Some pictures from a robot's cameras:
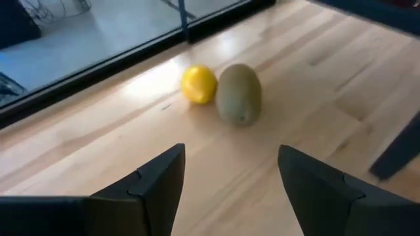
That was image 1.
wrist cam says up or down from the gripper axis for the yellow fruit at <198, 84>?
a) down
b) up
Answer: b)
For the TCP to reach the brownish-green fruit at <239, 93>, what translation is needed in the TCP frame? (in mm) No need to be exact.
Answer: Right 18 millimeters / up 8 millimeters / forward 113 millimeters.
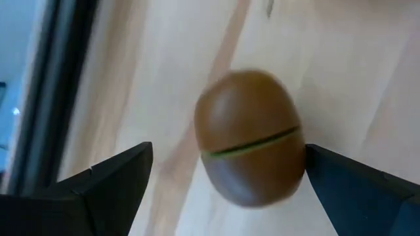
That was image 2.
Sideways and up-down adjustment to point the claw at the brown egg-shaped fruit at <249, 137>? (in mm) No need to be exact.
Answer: Right 7 millimeters / up 16 millimeters.
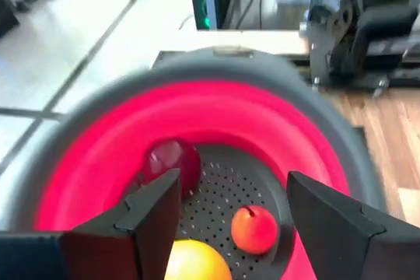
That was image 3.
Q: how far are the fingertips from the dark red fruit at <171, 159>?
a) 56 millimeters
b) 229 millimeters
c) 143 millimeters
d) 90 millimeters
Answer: d)
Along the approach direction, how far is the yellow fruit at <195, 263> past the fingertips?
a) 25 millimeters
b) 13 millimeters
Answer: b)
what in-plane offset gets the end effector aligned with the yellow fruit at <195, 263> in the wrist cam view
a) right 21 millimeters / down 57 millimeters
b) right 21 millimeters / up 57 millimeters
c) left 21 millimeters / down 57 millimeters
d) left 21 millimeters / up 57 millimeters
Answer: c)
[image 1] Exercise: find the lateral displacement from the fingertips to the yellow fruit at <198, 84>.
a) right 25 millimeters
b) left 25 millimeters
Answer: b)
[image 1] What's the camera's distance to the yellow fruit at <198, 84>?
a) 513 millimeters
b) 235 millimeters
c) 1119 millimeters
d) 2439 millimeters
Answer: b)
